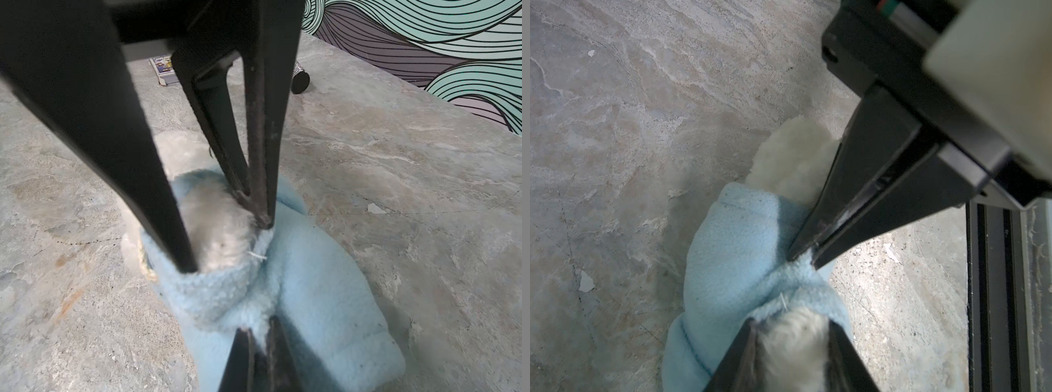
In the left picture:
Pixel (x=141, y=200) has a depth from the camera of 0.061 metres.
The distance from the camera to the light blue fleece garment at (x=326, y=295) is 0.102 metres.
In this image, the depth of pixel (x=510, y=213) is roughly 0.300 metres.
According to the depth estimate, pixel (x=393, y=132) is 0.390 metres from the camera.
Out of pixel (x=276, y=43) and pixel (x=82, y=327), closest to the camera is pixel (x=276, y=43).
